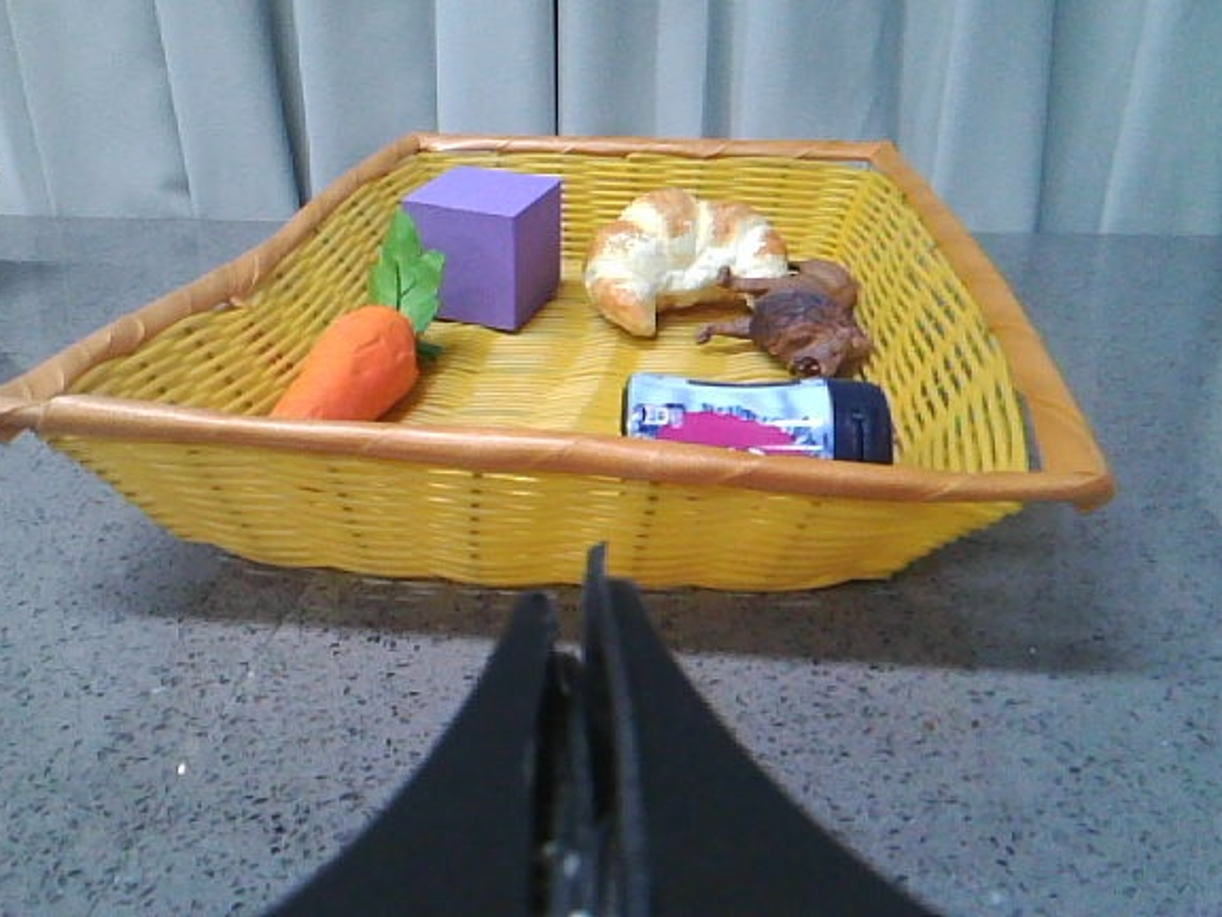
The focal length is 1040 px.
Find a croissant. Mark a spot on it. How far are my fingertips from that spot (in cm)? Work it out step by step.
Where the fingertips would meet: pixel (584, 669), depth ~ 11.7 cm
Croissant: pixel (675, 251), depth ~ 50.1 cm
Forward = object depth - fingertip depth = 50.1 - 11.7 = 38.4 cm
Right of the fingertips ~ 5.4 cm
Down from the fingertips ~ -9.5 cm
Total distance = sqrt(forward**2 + right**2 + down**2) = sqrt(38.4**2 + 5.4**2 + (-9.5)**2) = 39.9 cm
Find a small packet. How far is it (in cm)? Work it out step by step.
Position in the image: (756, 414)
Edge pixels: (624, 401), (892, 424)
Apparent span = sqrt((892 - 624)**2 + (424 - 401)**2) = 269 px
Physical span ~ 7.8 cm
Depth = focal length * physical span / apparent span = 1040 * 7.8 / 269 = 30.2 cm
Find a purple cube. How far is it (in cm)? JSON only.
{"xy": [482, 245], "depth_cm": 49.0}
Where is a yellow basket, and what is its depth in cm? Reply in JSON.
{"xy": [525, 495], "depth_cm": 26.6}
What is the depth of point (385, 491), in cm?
27.2
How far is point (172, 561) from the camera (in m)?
0.335
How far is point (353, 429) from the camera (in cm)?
26.1
